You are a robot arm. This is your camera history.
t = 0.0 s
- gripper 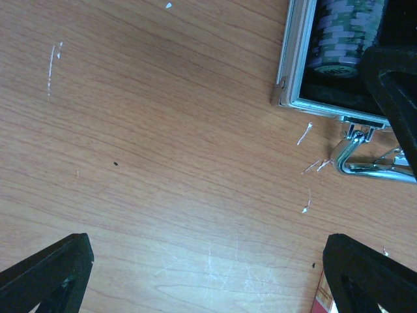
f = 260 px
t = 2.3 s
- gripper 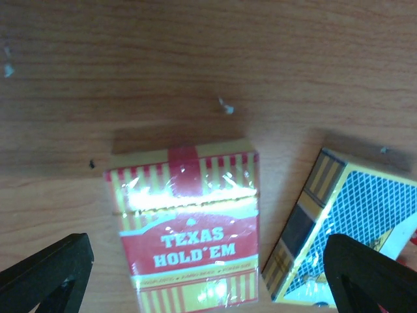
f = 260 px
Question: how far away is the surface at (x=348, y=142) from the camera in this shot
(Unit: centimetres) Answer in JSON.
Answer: {"value_cm": 13.7}

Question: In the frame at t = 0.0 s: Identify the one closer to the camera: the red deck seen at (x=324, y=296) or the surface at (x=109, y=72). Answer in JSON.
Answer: {"value": "surface at (x=109, y=72)"}

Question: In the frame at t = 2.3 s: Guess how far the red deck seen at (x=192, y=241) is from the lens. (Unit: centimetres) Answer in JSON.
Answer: {"value_cm": 11.9}

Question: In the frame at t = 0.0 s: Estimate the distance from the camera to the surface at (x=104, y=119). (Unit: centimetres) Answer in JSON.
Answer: {"value_cm": 16.6}

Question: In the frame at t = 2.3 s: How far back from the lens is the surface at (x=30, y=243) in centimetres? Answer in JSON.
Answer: {"value_cm": 13.0}

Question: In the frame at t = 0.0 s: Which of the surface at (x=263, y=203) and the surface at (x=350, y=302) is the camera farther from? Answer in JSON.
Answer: {"value": "surface at (x=263, y=203)"}

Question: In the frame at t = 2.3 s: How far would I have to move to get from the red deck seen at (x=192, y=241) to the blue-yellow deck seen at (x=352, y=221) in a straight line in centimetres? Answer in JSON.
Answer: {"value_cm": 8.3}

